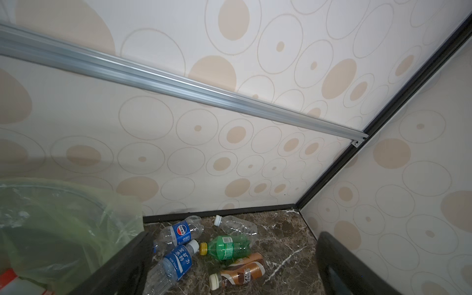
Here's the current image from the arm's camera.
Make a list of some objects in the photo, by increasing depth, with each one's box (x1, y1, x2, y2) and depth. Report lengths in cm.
clear plastic bottle: [143, 240, 199, 295]; 38.6 cm
brown drink bottle: [209, 253, 265, 290]; 46.5 cm
green plastic bottle: [200, 235, 251, 261]; 49.1 cm
clear plastic bottle: [154, 216, 204, 254]; 49.4 cm
metal rail: [0, 22, 368, 147]; 51.2 cm
clear plastic bottle: [214, 215, 257, 243]; 58.3 cm

